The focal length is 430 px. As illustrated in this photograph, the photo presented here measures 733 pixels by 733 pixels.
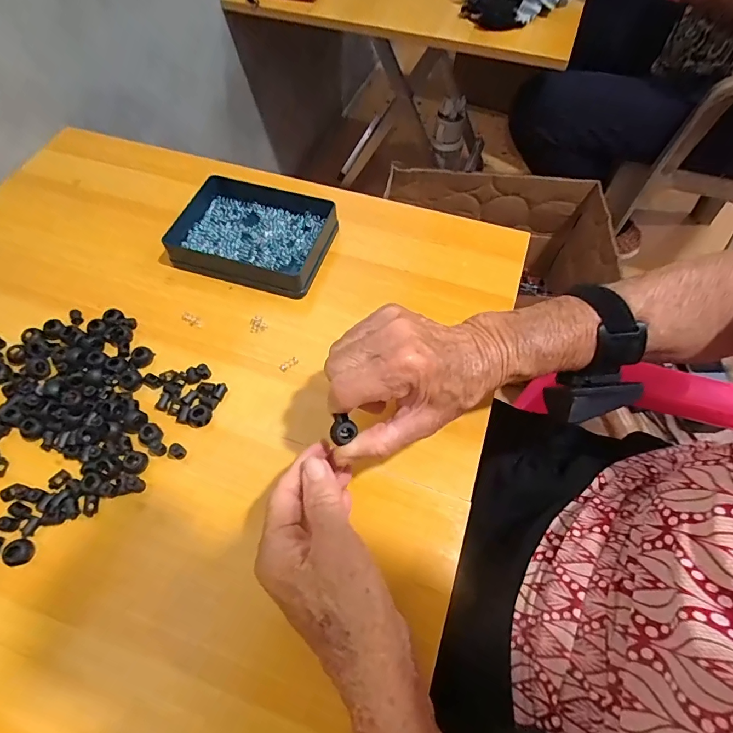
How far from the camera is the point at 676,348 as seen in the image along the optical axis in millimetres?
302

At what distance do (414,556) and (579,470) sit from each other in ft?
0.514

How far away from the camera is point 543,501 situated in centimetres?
34.9

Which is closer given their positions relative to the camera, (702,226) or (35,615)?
(35,615)

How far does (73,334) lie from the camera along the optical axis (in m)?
0.385

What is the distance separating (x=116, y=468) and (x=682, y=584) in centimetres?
37.4

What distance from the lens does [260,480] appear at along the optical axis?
0.335 m

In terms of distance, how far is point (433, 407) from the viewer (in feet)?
0.879

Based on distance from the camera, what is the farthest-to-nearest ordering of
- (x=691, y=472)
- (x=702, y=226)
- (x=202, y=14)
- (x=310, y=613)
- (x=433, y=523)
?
(x=702, y=226) > (x=202, y=14) > (x=433, y=523) > (x=691, y=472) > (x=310, y=613)

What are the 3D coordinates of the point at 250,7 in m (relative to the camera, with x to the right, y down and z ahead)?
(-0.201, -0.620, 0.746)

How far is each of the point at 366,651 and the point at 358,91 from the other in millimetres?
1563

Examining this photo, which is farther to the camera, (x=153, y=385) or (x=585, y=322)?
(x=153, y=385)

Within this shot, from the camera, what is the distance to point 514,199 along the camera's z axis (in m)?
0.896

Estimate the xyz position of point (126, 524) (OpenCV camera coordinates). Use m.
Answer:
(-0.177, 0.117, 0.319)

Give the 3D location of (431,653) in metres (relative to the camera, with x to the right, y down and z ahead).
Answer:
(0.041, 0.179, 0.269)

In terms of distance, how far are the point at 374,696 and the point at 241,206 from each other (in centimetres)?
45.2

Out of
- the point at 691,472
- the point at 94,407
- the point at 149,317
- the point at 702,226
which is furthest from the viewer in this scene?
the point at 702,226

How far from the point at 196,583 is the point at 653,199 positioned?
4.615 ft

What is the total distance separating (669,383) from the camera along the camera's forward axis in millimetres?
379

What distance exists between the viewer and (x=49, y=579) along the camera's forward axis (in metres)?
0.304

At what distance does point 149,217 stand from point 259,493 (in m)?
0.343

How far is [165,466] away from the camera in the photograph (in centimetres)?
34.1

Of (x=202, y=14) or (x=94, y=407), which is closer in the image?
(x=94, y=407)
